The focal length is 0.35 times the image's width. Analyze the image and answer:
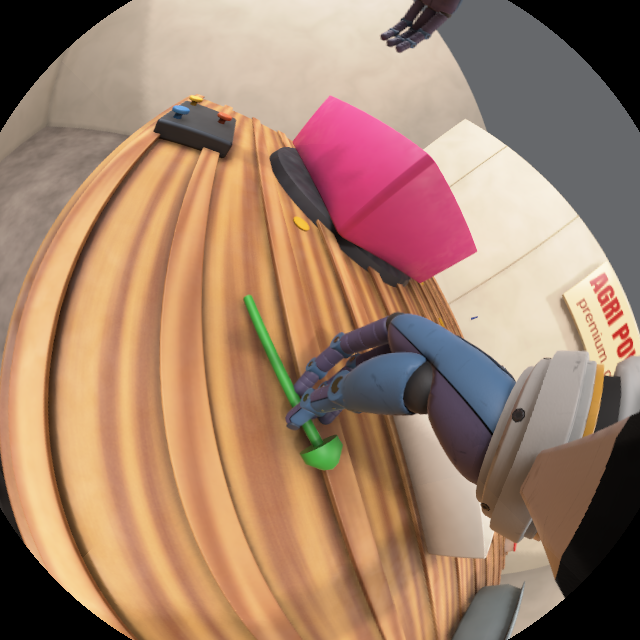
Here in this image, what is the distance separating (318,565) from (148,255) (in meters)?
0.335

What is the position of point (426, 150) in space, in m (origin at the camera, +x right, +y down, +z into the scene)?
(0.989, -1.575, 1.491)

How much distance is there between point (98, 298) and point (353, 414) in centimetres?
28.5

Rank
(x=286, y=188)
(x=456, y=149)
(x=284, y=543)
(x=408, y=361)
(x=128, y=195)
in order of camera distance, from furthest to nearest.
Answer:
1. (x=456, y=149)
2. (x=286, y=188)
3. (x=128, y=195)
4. (x=284, y=543)
5. (x=408, y=361)

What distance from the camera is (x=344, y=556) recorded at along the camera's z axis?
135 mm

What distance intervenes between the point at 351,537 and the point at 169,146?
23.53 inches

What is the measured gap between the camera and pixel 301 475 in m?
0.167

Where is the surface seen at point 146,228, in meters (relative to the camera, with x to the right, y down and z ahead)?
(-0.181, -0.096, 0.170)

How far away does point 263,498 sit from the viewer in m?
0.135

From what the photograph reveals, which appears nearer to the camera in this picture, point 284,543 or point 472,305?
point 284,543

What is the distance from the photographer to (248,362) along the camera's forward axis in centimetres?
19.2

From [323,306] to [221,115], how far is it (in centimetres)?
46.3

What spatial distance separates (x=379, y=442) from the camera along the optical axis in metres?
0.251

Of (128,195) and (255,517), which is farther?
(128,195)

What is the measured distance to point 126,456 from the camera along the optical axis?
8.8 cm

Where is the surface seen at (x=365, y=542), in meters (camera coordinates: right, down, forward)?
(0.047, 0.230, 0.146)

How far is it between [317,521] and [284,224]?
0.381m

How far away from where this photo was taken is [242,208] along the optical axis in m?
0.293

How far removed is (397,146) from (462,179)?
1621mm

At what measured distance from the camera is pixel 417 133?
171.8 centimetres

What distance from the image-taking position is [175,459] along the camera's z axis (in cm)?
10.3

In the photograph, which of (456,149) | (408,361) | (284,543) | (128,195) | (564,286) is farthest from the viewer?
(456,149)

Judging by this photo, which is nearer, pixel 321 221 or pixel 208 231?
pixel 208 231
